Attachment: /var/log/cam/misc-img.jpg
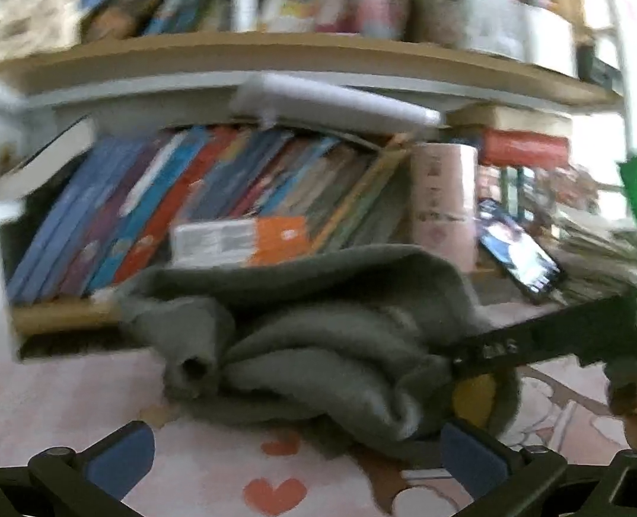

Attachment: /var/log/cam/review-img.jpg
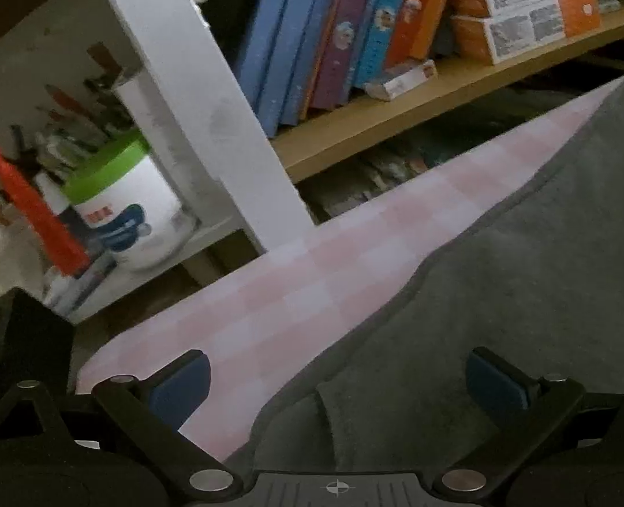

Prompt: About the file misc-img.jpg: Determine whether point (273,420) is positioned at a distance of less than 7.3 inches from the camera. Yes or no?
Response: no

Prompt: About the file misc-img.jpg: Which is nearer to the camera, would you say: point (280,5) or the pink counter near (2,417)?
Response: The closer one is the pink counter near (2,417).

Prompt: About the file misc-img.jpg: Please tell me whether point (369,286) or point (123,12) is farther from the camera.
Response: Point (123,12), I'd say.

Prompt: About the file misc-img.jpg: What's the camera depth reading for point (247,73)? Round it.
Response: It's about 21 inches away.

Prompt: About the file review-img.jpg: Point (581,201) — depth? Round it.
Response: Maybe 8 inches.

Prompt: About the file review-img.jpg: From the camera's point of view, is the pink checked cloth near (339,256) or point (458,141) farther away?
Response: That would be point (458,141).

